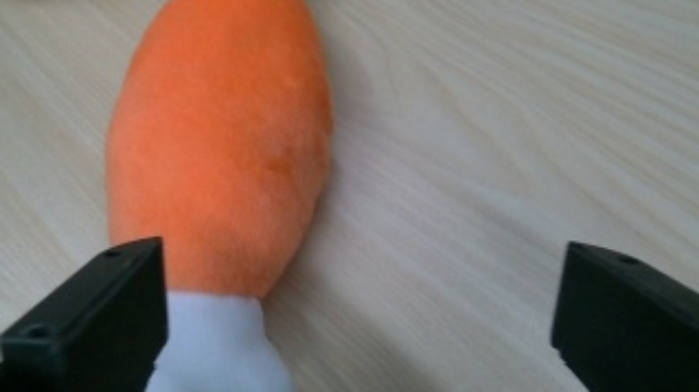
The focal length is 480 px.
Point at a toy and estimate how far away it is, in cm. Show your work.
Position in the image: (224, 141)
Edges: (108, 194), (321, 194)
Apparent size = 321 - 108 = 213 px
Actual size ≈ 6.5 cm
Distance = focal length × actual size / apparent size = 480 × 6.5 / 213 = 14.6 cm
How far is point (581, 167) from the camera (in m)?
0.172
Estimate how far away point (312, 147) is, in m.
0.149
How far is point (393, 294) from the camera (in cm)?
16.2
